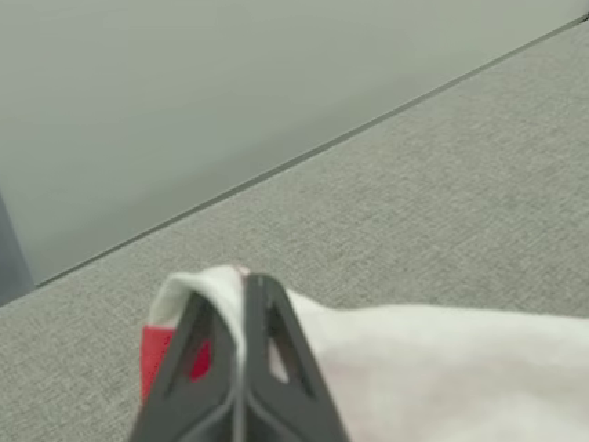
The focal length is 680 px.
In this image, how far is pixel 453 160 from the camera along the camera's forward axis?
0.32 metres

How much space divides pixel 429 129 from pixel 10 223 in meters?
0.35

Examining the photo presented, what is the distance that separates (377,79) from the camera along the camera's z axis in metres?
0.78

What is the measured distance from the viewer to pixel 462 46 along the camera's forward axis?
2.812 feet

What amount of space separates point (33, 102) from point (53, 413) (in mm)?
347

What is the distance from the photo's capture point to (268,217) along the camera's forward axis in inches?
11.36

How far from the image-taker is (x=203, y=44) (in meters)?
0.57

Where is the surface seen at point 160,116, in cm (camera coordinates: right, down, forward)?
(-11.7, -9.2, 58.8)

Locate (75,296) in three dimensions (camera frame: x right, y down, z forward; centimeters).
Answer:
(-8.3, 2.8, 24.6)

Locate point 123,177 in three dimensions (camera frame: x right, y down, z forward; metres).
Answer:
(-0.154, -0.040, 0.597)

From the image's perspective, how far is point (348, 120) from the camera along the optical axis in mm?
779

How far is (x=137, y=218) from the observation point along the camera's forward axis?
0.63 meters

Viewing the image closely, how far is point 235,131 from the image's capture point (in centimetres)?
66.4

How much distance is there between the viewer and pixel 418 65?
814mm
